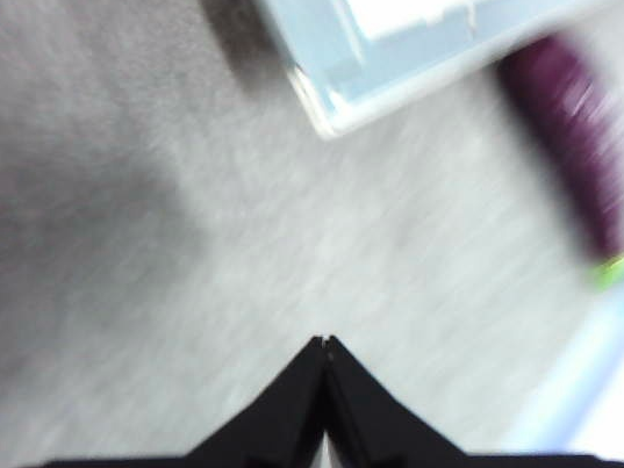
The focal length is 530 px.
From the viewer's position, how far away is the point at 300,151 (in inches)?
8.29

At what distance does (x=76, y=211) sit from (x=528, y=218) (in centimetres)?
23.7

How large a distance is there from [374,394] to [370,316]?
13.0 cm

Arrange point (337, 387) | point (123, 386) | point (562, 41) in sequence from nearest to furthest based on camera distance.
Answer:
point (337, 387) < point (123, 386) < point (562, 41)

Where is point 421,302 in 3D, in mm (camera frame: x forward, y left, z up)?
(245, -51, -32)

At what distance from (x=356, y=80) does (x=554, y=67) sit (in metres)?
0.152

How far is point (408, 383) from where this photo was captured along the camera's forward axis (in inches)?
9.31

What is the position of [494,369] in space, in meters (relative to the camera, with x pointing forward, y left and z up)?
(0.274, -0.096, -0.072)

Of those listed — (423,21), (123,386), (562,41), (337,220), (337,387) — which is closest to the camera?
(337,387)

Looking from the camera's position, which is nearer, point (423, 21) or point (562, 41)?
point (423, 21)

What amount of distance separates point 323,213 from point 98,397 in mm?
106

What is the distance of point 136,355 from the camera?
0.548 feet

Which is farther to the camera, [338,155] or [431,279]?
[431,279]

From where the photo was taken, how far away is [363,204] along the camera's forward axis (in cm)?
22.8

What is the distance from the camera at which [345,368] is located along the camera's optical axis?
0.355ft

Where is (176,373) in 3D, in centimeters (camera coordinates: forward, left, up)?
(17.4, 4.5, -4.6)

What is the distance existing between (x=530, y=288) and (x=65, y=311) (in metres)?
0.242

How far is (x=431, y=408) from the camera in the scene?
244 millimetres

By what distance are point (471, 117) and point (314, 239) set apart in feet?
0.394

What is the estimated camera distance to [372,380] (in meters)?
0.103

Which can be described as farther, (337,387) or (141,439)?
(141,439)

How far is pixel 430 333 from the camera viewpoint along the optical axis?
9.71 inches

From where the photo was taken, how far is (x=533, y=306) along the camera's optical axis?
298 mm
